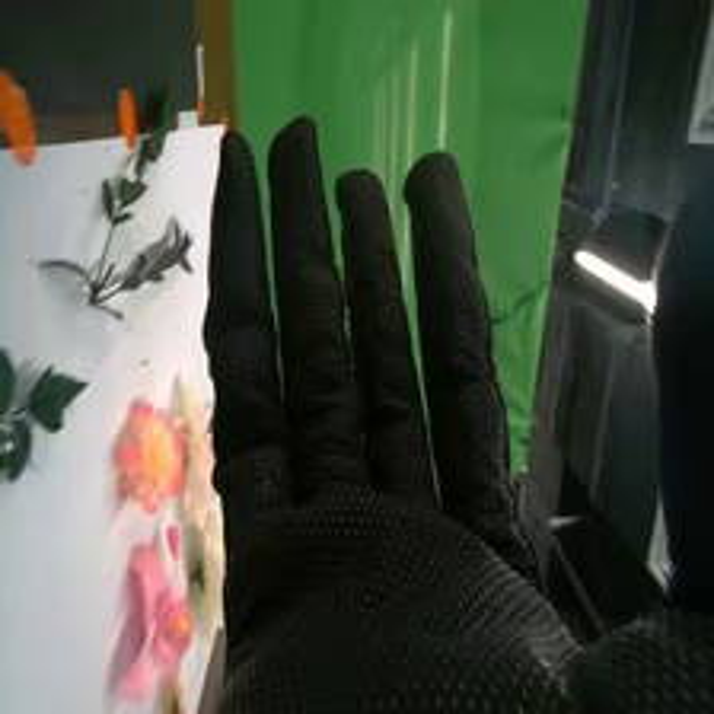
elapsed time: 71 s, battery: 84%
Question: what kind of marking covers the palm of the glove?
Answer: it's covered in rows of tiny light dots.

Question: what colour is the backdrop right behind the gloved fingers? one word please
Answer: green

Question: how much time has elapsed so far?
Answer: 71 seconds have elapsed.

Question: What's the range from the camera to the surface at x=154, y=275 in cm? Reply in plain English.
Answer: Roughly 26 cm from the viewpoint.

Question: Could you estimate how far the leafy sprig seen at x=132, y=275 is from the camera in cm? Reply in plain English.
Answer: Somewhere near 24 cm.

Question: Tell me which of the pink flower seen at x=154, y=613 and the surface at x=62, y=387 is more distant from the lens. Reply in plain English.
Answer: The pink flower seen at x=154, y=613 is the farther one.

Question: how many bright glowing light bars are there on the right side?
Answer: just one

